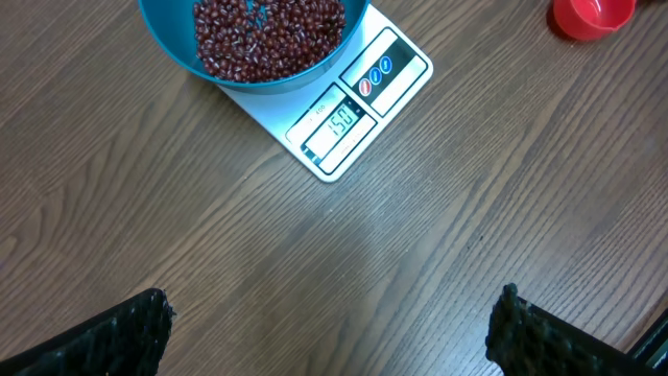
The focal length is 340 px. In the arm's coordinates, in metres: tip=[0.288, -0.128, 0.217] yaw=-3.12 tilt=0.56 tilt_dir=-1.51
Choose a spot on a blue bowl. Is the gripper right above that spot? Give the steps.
Blue bowl: at (172, 42)
Going straight down, the gripper lands at: (340, 250)
Error right in the image ≈ -0.126 m
Error up in the image ≈ 0.155 m
Image right, in the arm's axes = (cos(yaw), sin(yaw)) = (cos(-3.12), sin(-3.12)) = (-1.000, -0.022)
Image up, in the arm's axes = (-sin(yaw), cos(yaw)) = (0.022, -1.000)
Move = error right · image right + error up · image up = -0.126 · (-1.000, -0.022) + 0.155 · (0.022, -1.000) = (0.129, -0.152) m
Goal = tip + move = (0.288, -0.128) + (0.129, -0.152) = (0.417, -0.280) m
Distance to move = √(0.129² + (-0.152)²) = 0.199 m
Lined up (within 0.02 m)? 0.199 ≥ 0.02, so no
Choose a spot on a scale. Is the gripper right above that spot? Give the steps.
Scale: at (328, 118)
Going straight down, the gripper lands at: (340, 250)
Error right in the image ≈ -0.013 m
Error up in the image ≈ 0.120 m
Image right, in the arm's axes = (cos(yaw), sin(yaw)) = (cos(-3.12), sin(-3.12)) = (-1.000, -0.022)
Image up, in the arm's axes = (-sin(yaw), cos(yaw)) = (0.022, -1.000)
Move = error right · image right + error up · image up = -0.013 · (-1.000, -0.022) + 0.120 · (0.022, -1.000) = (0.016, -0.120) m
Goal = tip + move = (0.288, -0.128) + (0.016, -0.120) = (0.304, -0.248) m
Distance to move = √(0.016² + (-0.120)²) = 0.121 m
Lined up (within 0.02 m)? 0.121 ≥ 0.02, so no
